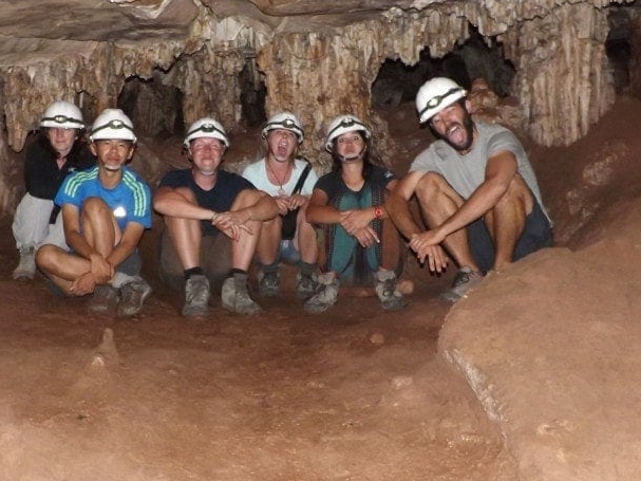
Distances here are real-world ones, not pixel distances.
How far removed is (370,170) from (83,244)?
2.09 metres

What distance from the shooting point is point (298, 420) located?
3.91 metres

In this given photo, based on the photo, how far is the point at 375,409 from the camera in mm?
3986

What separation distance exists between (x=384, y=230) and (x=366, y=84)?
2404 millimetres

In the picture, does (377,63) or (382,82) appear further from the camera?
(382,82)

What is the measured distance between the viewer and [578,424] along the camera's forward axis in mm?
3384

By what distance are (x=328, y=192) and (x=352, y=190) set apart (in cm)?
17

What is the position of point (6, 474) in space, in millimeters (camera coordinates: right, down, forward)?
(-1213, 905, 3100)

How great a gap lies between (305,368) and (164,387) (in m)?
0.82

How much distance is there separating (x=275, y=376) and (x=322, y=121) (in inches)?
149

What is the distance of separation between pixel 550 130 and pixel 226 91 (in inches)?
132

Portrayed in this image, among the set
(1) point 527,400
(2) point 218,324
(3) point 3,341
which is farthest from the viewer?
(2) point 218,324

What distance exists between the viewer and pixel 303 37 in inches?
295

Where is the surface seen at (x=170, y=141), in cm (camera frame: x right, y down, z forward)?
(-170, -112, 918)

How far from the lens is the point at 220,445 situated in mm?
3577

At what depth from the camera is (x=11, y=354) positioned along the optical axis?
13.7 feet

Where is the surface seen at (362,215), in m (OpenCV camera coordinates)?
(0.28, -0.17, 5.59)

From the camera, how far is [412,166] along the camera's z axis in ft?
18.6

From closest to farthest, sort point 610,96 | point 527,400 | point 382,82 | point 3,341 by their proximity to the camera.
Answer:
point 527,400
point 3,341
point 610,96
point 382,82

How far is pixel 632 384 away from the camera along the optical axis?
3605mm

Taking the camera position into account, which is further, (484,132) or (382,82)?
(382,82)

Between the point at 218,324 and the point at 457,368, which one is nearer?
the point at 457,368

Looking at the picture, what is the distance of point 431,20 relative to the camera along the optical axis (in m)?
7.03
